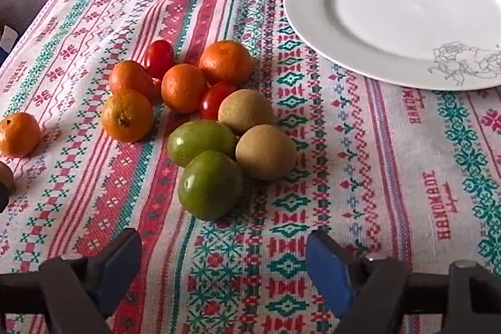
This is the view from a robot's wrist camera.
How wide does the green fruit at pixel <210, 186> measure (millimeters)? Spell it out.
Answer:
twenty-seven millimetres
Find the depth of the white plate. [millimeters] Spell it out.
Answer:
two hundred sixty-six millimetres
quick check: the cherry tomato at pixel <220, 91> or the green fruit at pixel <210, 186> closer to cam?
Answer:
the green fruit
